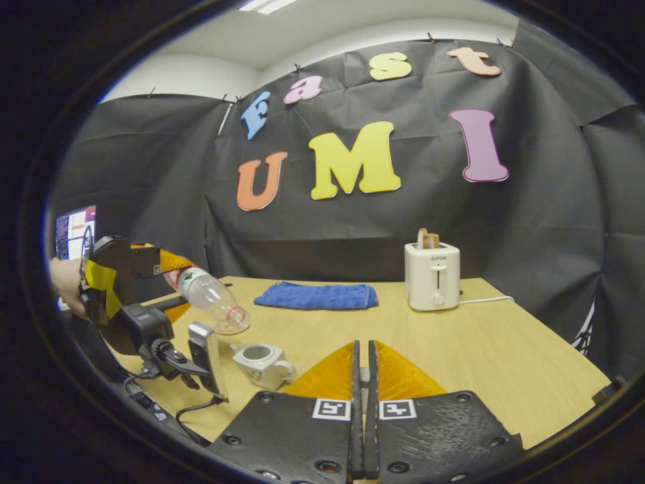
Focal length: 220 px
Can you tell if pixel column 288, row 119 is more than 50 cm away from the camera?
Yes.
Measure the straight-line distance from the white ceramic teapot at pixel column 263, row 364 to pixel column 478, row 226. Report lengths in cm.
73.4 cm.
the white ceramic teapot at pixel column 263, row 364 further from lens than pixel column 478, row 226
No.
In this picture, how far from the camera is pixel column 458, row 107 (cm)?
56.0 cm.
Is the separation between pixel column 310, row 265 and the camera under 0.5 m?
No.
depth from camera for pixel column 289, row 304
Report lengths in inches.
23.2 in.
